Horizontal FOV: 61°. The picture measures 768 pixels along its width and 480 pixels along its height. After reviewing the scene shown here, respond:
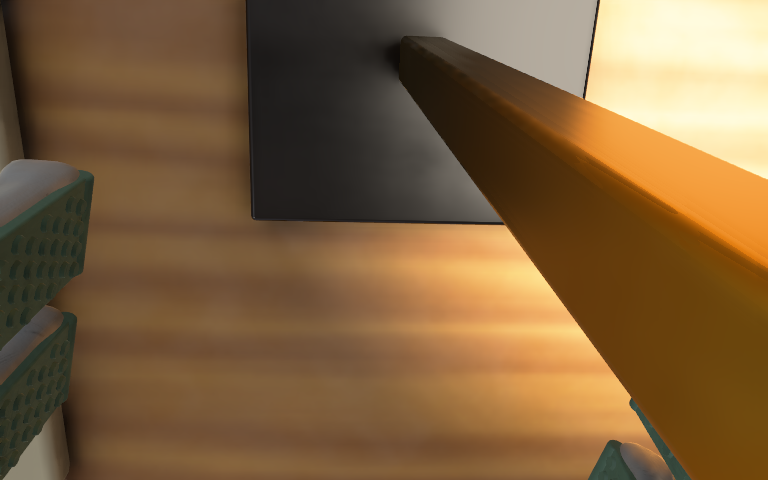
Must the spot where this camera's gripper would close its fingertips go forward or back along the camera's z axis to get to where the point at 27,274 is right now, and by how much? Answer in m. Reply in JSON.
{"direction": "back", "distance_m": 0.034}

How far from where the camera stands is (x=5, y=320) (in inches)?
3.78

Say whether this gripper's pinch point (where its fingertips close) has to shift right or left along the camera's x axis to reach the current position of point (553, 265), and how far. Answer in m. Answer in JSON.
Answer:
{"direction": "right", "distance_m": 0.022}

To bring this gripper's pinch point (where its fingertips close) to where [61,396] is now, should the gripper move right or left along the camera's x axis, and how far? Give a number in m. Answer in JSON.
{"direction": "left", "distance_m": 0.060}

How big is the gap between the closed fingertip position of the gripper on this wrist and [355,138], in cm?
11.7

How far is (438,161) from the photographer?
0.240m

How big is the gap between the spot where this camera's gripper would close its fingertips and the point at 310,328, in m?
0.141

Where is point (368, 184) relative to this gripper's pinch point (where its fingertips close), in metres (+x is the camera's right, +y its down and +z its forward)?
(-0.001, -0.045, 0.107)

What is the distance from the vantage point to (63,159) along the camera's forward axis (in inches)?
9.46

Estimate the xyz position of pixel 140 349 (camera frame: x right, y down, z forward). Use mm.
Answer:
(-100, 45, 270)

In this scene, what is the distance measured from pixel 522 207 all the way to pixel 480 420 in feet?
0.763

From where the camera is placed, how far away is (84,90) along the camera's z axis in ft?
0.762

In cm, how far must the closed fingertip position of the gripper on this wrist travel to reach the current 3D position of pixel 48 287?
5.9

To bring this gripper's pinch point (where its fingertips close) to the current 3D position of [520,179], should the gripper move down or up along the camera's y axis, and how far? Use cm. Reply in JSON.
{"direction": "up", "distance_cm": 3.2}

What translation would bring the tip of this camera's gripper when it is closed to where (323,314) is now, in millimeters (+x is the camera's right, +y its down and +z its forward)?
(-21, 6, 137)

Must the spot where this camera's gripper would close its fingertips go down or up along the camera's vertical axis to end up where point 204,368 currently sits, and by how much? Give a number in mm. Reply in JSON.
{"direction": "down", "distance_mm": 29}

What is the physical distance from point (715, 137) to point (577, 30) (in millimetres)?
76

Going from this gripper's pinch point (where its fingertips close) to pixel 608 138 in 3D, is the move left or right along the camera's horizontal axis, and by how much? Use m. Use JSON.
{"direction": "right", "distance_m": 0.028}

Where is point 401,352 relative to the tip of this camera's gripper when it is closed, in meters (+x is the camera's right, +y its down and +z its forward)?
(0.012, 0.024, 0.146)
